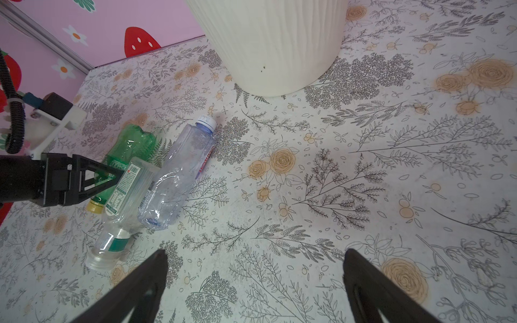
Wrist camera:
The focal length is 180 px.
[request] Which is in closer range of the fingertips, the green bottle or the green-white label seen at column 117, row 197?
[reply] the green-white label
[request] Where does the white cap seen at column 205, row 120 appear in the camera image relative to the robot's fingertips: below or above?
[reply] above
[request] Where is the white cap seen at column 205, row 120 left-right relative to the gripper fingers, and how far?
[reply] left by 3.2 in
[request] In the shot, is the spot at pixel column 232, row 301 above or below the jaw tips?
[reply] below
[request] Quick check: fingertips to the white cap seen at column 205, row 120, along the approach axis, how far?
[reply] roughly 9.4 in
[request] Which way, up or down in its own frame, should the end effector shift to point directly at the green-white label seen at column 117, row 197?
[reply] down
